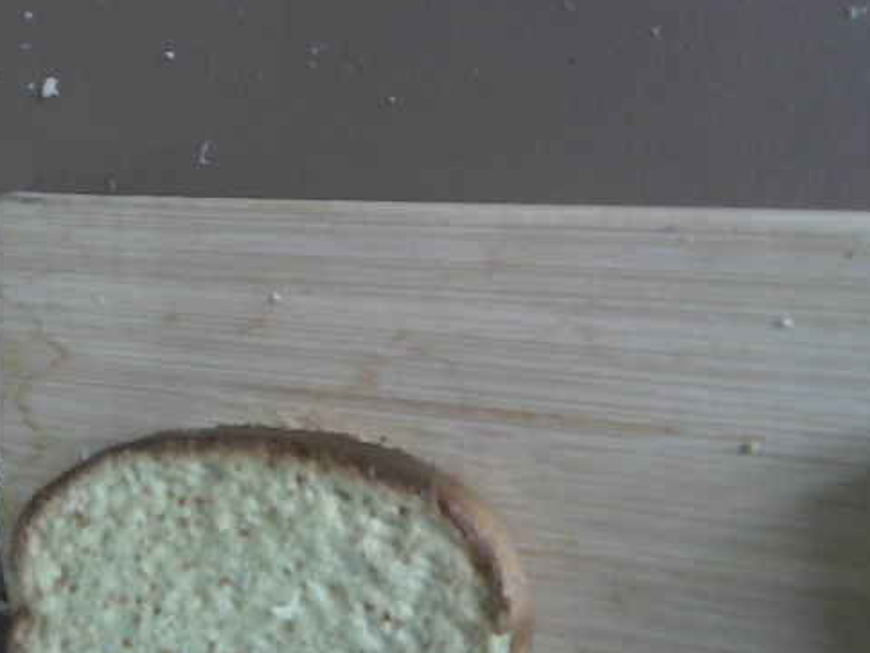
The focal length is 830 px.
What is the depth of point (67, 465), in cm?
18.5
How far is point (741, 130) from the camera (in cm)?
15.9
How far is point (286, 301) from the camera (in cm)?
16.8
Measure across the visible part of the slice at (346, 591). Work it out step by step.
Actual size ≈ 10.7 cm
Opposite edges: (9, 591), (529, 591)
Size in pixels = 529 - 9 = 520 px
